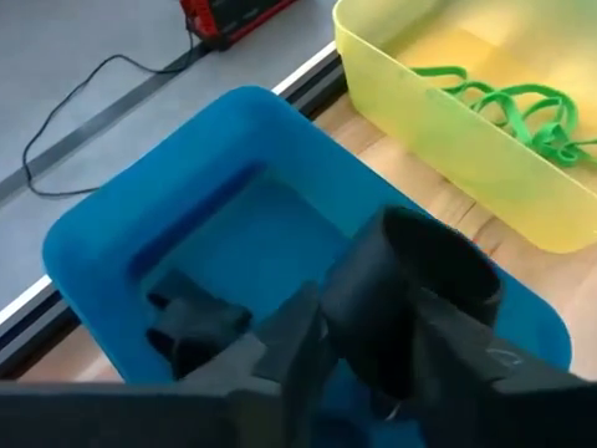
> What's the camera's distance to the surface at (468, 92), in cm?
approximately 25.8cm
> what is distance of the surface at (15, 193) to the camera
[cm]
approximately 135.3cm
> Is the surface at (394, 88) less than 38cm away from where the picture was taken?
yes
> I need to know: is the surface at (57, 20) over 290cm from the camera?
no
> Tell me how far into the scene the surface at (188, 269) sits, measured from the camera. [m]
approximately 0.229m
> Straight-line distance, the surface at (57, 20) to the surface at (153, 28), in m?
approximately 0.439m
